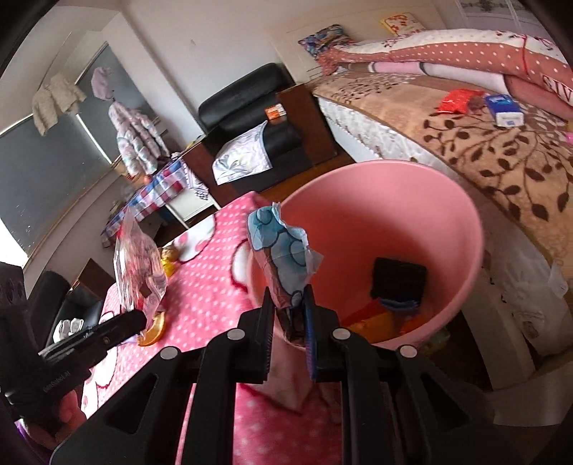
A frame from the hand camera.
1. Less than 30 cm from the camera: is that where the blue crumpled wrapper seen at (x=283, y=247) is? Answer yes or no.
yes
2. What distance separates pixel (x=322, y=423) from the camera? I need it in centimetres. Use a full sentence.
Along the camera's viewing axis, pixel (x=322, y=423) is 16.9 cm out.
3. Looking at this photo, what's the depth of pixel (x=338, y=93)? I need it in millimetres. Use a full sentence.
Looking through the camera, pixel (x=338, y=93) is about 746 mm away.
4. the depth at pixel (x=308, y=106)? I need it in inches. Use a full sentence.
The depth of pixel (x=308, y=106) is 44.3 in.
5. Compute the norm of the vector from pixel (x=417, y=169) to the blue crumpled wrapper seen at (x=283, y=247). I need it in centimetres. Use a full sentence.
The distance separating pixel (x=417, y=169) and the blue crumpled wrapper seen at (x=283, y=247) is roughly 18.4 cm.
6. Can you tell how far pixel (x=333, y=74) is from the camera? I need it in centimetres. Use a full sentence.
Pixel (x=333, y=74) sits 114.2 cm from the camera.
